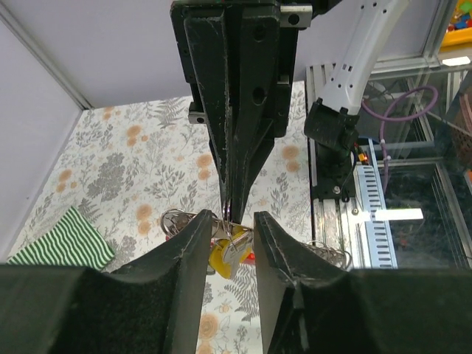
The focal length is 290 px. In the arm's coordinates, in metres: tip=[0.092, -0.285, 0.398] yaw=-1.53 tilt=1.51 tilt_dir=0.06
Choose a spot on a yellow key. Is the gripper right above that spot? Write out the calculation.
Yellow key: at (222, 254)
Spot straight below the gripper: (249, 255)
Error right in the image ≈ -0.016 m
Error up in the image ≈ -0.002 m
Image right, in the arm's axes = (cos(yaw), sin(yaw)) = (cos(-1.53), sin(-1.53)) = (0.041, -0.999)
Image up, in the arm's axes = (-sin(yaw), cos(yaw)) = (0.999, 0.041)
Move = error right · image right + error up · image up = -0.016 · (0.041, -0.999) + (-0.002) · (0.999, 0.041) = (-0.003, 0.016) m
Target = tip + move = (0.092, -0.285) + (-0.003, 0.016) = (0.089, -0.269) m
Distance to move = √((-0.003)² + 0.016²) = 0.016 m
Lined up (within 0.02 m)? 0.016 < 0.02, so yes
